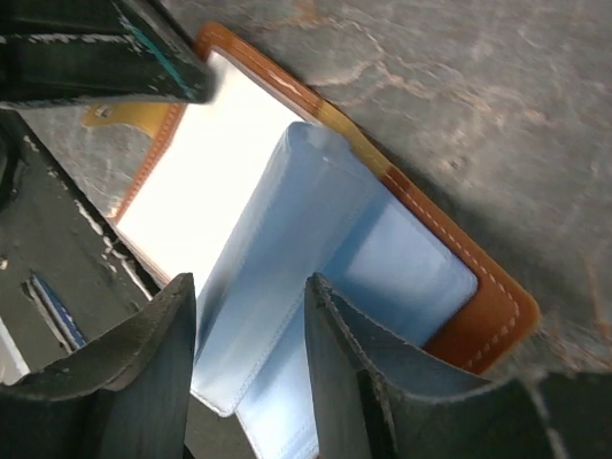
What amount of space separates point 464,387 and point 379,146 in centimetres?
10.6

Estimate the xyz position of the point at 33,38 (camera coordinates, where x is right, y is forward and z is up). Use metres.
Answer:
(-0.090, 0.154, 0.063)

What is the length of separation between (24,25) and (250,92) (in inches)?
3.15

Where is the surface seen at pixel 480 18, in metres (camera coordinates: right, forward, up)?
(0.050, 0.148, 0.061)

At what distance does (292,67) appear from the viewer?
0.602 ft

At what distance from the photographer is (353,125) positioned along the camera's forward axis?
170mm

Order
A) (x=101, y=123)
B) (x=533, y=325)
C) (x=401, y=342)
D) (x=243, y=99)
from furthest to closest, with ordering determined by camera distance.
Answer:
(x=101, y=123) → (x=243, y=99) → (x=533, y=325) → (x=401, y=342)

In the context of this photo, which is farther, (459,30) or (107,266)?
(107,266)

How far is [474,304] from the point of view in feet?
0.460

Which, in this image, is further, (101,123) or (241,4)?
(101,123)

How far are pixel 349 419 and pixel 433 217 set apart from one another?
3.32 inches

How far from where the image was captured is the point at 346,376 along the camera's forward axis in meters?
0.081

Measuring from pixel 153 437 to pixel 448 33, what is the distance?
0.136 meters

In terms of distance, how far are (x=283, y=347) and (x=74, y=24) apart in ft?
0.419

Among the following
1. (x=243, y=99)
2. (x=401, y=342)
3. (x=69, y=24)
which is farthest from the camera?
(x=243, y=99)

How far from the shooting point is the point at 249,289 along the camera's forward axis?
14.8 centimetres

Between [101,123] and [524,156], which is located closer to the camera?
[524,156]

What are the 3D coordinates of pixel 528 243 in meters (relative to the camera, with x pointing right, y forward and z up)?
(0.061, 0.144, -0.004)

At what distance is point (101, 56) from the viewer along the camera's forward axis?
6.58 inches

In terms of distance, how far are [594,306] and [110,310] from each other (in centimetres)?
21.0

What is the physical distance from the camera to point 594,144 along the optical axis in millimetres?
135

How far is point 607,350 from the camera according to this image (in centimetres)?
13.5

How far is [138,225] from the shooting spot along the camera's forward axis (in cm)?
23.2
